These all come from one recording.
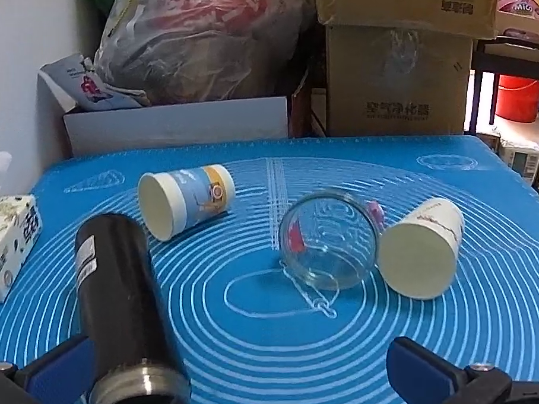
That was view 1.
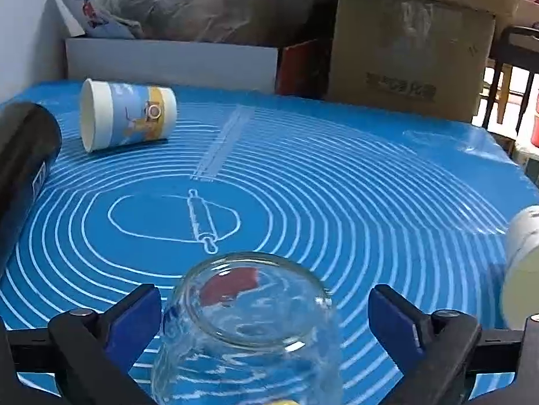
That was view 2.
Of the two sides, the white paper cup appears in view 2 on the left.
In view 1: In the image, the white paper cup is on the left.
